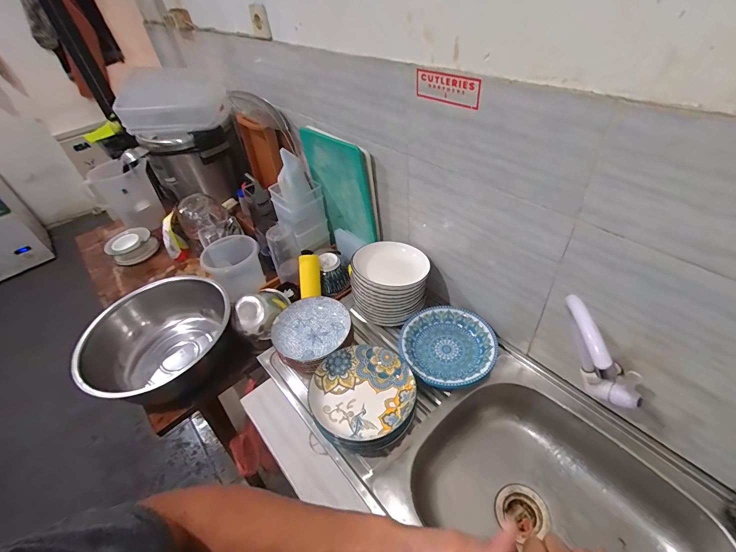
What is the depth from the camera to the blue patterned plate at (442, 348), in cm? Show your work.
Edge pixels: (398, 348), (498, 348)
Physical size across the view ≈ 24.4 cm
Apparent size = 498 - 398 = 100 px
Focal length ≈ 350 px
Distance from the camera = focal length * physical size / apparent size = 350 * 24.4 / 100 = 85.4 cm
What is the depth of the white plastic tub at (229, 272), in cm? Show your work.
Edge pixels: (221, 238), (246, 295)
Physical size across the view ≈ 20.4 cm
Apparent size = sqrt((246 - 221)^2 + (295 - 238)^2) = 62 px
Distance from the camera = focal length * physical size / apparent size = 350 * 20.4 / 62 = 115.2 cm
